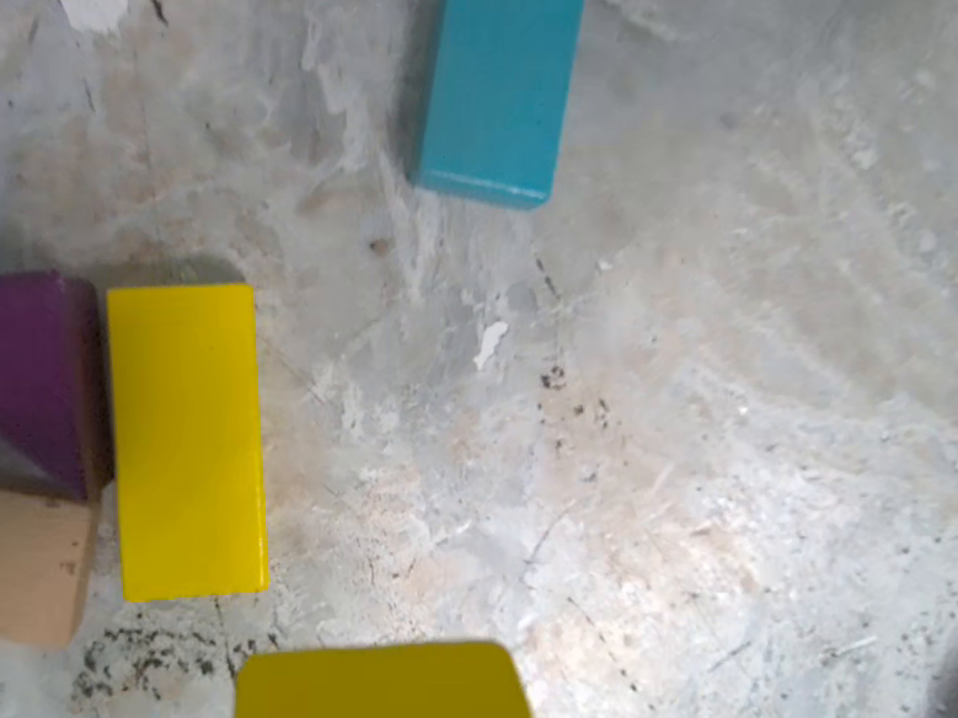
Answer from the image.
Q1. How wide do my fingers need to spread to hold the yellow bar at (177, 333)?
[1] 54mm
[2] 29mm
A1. 2

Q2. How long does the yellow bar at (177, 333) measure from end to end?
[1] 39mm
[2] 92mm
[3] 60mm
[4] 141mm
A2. 3

